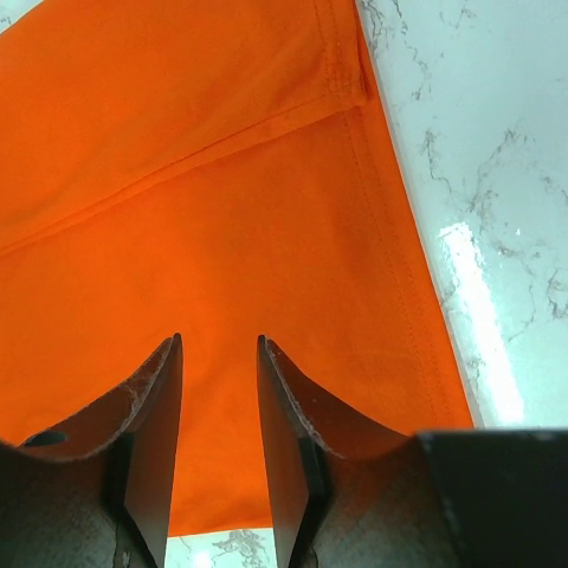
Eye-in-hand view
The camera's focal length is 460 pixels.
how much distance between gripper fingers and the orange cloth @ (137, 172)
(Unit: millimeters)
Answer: Measured at the fingertips, my distance to the orange cloth is 140 millimeters.
